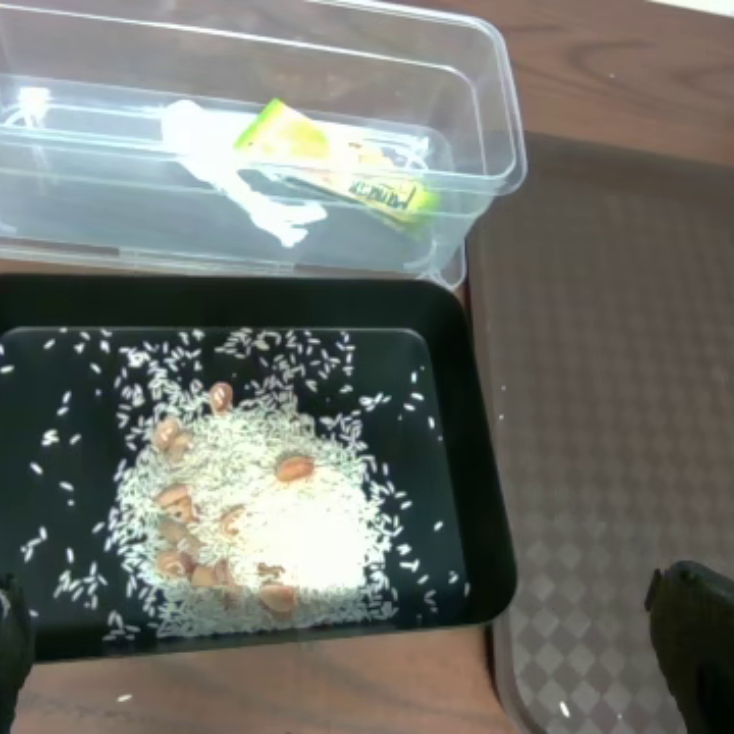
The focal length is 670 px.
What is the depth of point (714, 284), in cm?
46.9
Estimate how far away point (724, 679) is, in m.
0.073
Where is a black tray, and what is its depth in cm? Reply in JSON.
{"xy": [11, 312], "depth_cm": 35.7}
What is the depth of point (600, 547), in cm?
36.8
